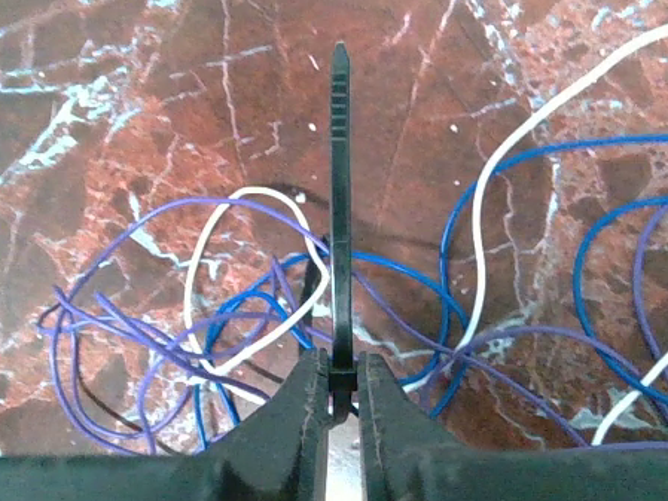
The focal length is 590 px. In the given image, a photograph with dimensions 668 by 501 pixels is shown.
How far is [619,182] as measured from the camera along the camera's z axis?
16.2cm

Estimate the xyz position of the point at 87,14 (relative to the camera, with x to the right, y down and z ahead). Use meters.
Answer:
(-0.103, -0.098, 0.252)

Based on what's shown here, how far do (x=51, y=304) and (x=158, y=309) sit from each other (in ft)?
0.172

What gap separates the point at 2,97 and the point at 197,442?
0.178 metres

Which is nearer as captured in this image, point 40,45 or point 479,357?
point 479,357

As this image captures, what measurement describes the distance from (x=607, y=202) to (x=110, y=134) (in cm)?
18.3

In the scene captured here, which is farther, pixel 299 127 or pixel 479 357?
pixel 299 127

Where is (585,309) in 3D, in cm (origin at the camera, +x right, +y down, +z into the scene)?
(7.0, 1.7, 15.9)

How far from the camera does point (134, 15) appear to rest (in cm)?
24.2

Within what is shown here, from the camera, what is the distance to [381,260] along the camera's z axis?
0.184 m

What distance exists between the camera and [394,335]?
0.178 meters

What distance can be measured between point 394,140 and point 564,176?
2.11 inches

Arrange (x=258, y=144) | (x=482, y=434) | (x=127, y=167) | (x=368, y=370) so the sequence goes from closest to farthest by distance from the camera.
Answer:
(x=368, y=370) → (x=482, y=434) → (x=258, y=144) → (x=127, y=167)

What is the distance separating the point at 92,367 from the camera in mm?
220

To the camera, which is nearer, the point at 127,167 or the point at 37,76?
the point at 127,167

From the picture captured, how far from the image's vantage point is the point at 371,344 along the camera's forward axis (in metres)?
0.180

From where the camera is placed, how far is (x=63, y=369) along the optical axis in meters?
0.226

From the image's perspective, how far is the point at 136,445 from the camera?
0.683 ft

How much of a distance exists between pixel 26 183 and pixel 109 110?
49 mm

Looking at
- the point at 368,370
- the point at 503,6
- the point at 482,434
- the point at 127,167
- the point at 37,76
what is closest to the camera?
the point at 368,370

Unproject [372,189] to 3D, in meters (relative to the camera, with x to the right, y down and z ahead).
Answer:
(0.013, -0.019, 0.190)

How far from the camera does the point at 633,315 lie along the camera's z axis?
154mm

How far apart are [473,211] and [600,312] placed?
4.6cm
